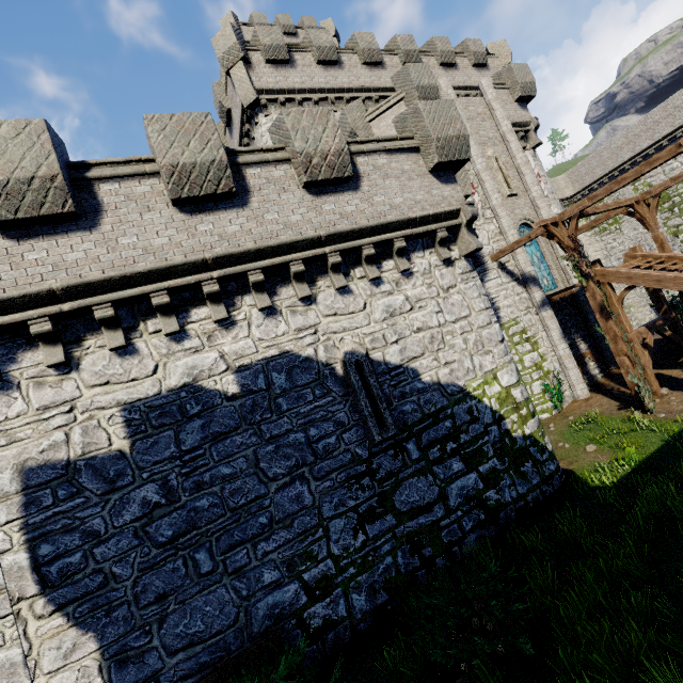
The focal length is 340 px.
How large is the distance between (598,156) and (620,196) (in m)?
4.66

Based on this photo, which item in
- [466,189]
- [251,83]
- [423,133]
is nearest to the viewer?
[423,133]

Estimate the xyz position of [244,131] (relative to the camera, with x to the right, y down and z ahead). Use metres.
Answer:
(-5.50, -11.94, 19.44)

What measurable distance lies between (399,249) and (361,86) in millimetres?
16435

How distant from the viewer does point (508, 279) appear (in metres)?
16.4

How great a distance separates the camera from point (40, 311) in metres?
6.13

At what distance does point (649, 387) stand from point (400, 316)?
999cm

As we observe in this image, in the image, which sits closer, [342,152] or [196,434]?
[196,434]

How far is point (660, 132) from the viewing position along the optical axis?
29.9 meters

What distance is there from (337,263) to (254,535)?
247 inches

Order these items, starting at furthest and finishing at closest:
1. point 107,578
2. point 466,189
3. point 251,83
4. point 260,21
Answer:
1. point 260,21
2. point 251,83
3. point 466,189
4. point 107,578

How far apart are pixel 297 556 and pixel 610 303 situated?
48.0 ft

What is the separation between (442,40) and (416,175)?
2043 cm

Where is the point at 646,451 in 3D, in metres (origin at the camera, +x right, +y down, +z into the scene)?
(8.68, 3.15, 9.73)

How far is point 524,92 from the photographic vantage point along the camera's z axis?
18562 millimetres

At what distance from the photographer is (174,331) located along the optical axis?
7.02m

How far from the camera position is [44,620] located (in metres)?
5.59

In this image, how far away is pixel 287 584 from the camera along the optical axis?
6.87 m

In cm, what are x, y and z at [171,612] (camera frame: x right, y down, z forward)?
(-307, 488, 616)

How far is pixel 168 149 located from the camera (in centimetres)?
695

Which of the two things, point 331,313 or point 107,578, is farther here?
point 331,313

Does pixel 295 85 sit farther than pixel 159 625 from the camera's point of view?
Yes

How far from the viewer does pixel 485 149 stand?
58.4 ft
